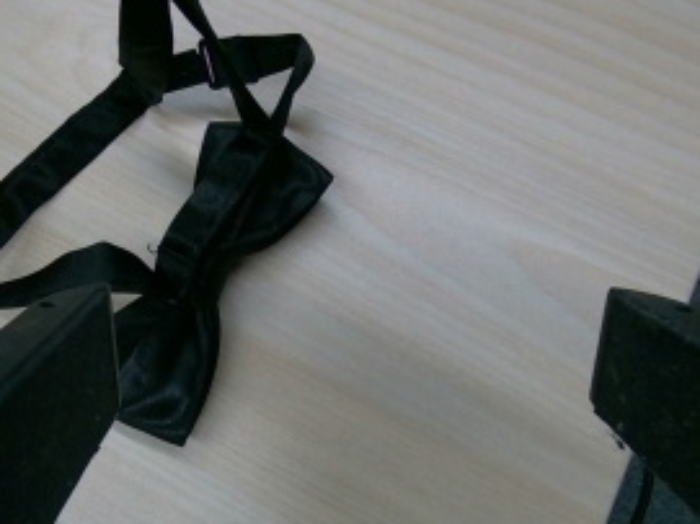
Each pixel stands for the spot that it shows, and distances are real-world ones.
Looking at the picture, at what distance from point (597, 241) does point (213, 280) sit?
124 mm

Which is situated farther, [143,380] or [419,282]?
[419,282]

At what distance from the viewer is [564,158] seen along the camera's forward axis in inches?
7.69

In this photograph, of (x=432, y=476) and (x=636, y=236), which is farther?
(x=636, y=236)

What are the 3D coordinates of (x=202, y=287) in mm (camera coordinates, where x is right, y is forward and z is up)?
(-45, 169, -8)

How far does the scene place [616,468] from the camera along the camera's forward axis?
0.561ft

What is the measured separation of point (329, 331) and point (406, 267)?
0.033 metres

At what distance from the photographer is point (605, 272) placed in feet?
0.611

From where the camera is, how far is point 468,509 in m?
0.166

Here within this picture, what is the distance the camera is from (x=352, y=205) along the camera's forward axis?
7.38 inches

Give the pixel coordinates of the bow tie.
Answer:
(202, 241)

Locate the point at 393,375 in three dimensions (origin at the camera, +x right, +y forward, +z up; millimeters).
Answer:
(13, 174, -35)

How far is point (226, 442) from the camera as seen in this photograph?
0.543 ft

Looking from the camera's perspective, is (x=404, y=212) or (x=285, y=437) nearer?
(x=285, y=437)

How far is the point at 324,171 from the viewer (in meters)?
0.185

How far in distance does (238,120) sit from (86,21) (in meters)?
0.070

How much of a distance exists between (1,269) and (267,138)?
3.85 inches

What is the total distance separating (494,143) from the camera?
196 millimetres
